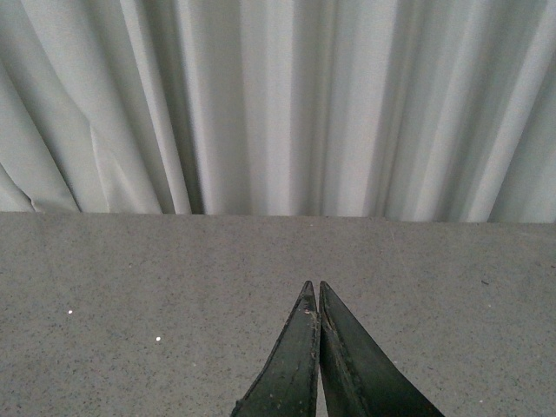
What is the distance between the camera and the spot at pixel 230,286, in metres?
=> 0.482 m.
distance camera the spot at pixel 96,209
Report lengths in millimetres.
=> 653 mm.
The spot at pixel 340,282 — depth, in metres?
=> 0.488 m.
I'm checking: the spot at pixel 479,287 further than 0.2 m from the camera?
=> Yes.
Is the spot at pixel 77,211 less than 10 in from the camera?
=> No.
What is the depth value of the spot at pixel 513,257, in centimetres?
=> 53.3 cm.
